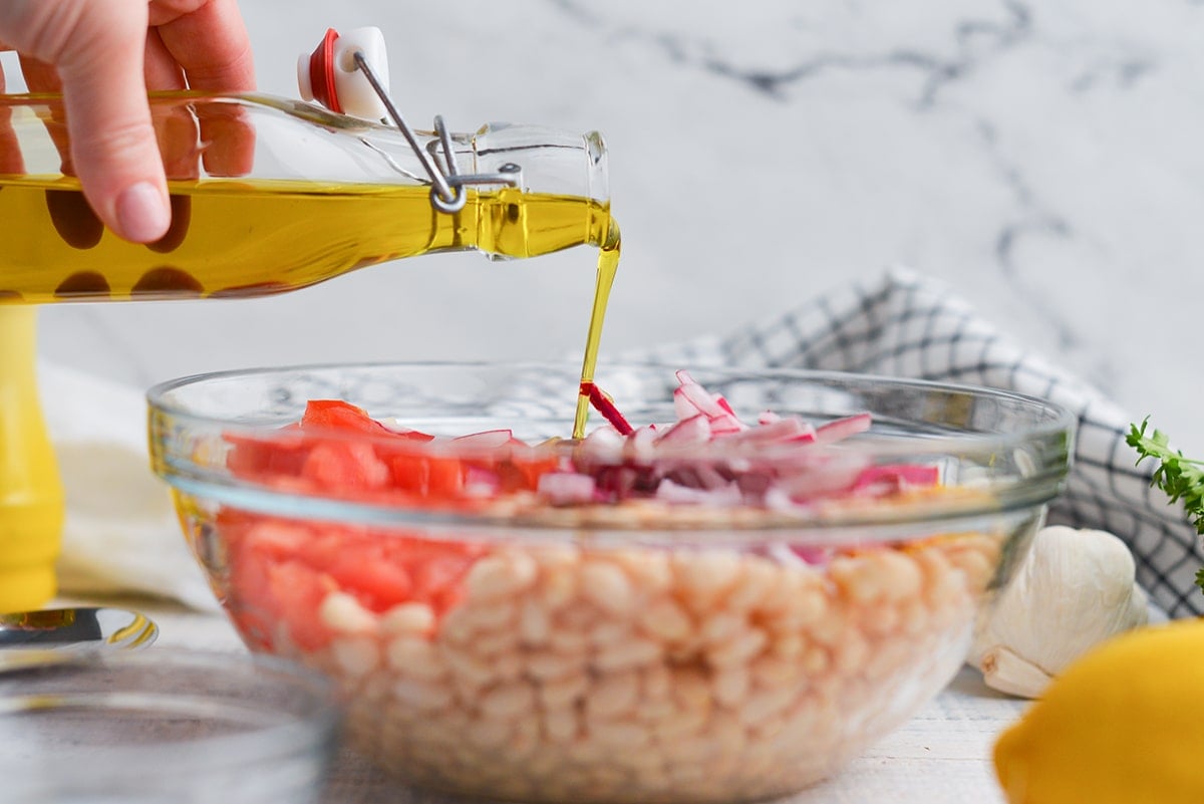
The range from the camera to the sliced red onion at (x=897, y=477) is forty-three centimetres.
The range from the camera to the bowl rim at (x=919, y=447) is forty-two centimetres.
The range from the camera to the metal wire clasp at (x=435, y=171) is fifty-four centimetres.
